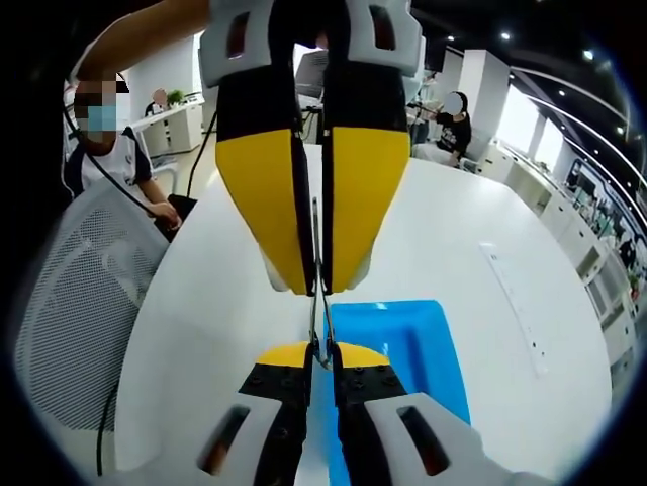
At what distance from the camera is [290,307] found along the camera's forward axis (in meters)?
0.236

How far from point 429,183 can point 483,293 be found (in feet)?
1.182

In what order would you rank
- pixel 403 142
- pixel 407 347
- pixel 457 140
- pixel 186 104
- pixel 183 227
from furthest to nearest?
1. pixel 186 104
2. pixel 457 140
3. pixel 183 227
4. pixel 407 347
5. pixel 403 142

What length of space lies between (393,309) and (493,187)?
82.0cm

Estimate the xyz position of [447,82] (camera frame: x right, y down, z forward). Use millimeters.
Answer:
(2312, -3135, 2649)

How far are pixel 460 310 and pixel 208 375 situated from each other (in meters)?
0.321

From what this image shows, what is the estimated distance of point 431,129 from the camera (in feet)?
6.349

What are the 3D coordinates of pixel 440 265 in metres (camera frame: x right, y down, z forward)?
(0.182, 0.029, 0.306)

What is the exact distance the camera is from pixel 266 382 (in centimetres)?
6.7

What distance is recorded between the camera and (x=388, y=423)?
0.045 meters

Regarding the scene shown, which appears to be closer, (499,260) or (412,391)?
(412,391)

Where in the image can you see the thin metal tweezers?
[319,310]

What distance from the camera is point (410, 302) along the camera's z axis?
0.193 metres

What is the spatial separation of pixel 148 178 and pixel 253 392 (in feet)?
3.142

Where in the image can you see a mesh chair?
(91,303)

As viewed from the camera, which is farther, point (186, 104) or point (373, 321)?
point (186, 104)

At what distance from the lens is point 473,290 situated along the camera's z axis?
275 mm

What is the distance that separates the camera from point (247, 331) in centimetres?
20.7

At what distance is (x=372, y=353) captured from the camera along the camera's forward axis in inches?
3.54
